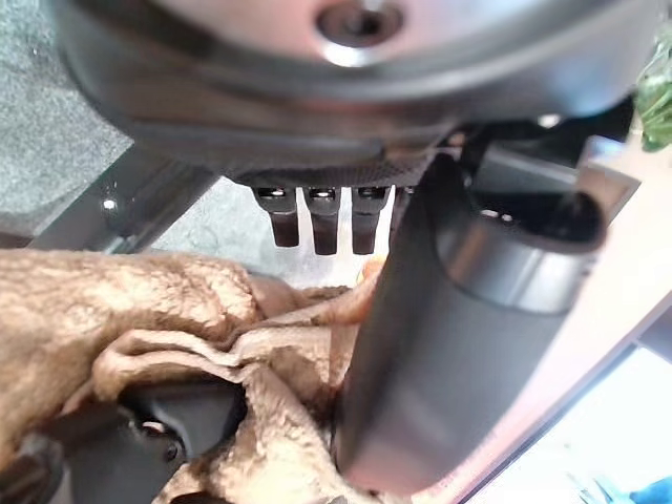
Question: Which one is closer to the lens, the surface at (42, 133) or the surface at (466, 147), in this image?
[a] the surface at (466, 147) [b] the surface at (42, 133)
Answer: a

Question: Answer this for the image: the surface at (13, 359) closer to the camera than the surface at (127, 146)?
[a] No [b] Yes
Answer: b

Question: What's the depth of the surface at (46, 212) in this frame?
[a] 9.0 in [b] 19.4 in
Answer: b

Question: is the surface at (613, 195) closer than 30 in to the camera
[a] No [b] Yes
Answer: a

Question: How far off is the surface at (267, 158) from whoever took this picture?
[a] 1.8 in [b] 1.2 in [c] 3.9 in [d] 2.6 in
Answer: d

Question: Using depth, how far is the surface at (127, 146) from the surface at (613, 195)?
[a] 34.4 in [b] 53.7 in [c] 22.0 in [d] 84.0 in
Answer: b

